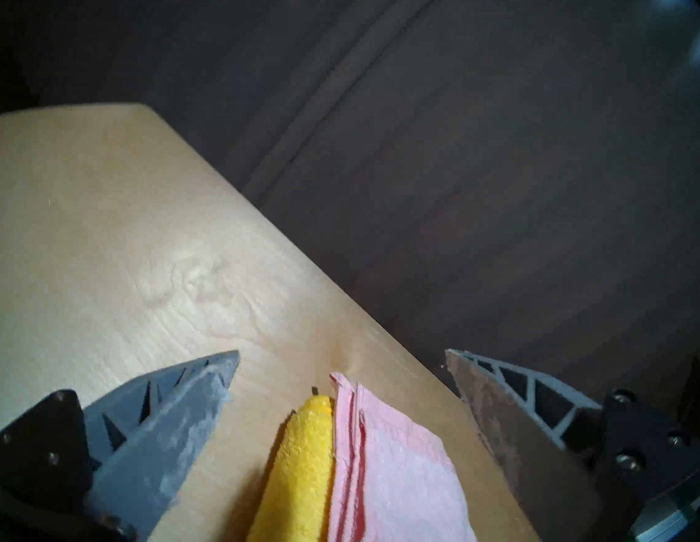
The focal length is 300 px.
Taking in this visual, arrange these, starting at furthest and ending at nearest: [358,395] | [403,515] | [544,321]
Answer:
[544,321], [358,395], [403,515]

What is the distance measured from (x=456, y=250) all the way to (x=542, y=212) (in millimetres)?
278

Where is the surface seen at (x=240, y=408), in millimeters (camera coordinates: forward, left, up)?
(232, 88, -111)

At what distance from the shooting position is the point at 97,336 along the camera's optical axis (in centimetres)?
18.5

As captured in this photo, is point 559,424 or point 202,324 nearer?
point 559,424

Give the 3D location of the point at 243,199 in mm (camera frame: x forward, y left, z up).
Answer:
(430, 155, 104)

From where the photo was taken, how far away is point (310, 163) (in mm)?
926

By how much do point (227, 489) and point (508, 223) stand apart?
3.101ft

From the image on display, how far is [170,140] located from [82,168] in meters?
0.156

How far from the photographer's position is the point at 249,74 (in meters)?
0.848

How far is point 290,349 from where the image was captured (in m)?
0.311

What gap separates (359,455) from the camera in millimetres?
207

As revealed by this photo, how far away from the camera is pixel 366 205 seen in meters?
0.948

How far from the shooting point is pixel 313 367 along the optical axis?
319 millimetres

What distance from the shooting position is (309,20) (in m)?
0.761

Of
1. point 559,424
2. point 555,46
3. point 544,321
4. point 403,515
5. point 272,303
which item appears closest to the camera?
point 559,424

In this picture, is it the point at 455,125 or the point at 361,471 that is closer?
the point at 361,471

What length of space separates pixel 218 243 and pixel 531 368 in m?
1.155

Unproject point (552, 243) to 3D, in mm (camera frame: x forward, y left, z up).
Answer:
(875, -626, 84)

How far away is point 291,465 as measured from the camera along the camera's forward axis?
19.1 cm

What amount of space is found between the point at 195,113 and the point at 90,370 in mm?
1018

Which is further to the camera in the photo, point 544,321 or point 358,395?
point 544,321

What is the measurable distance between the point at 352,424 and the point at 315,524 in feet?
0.250
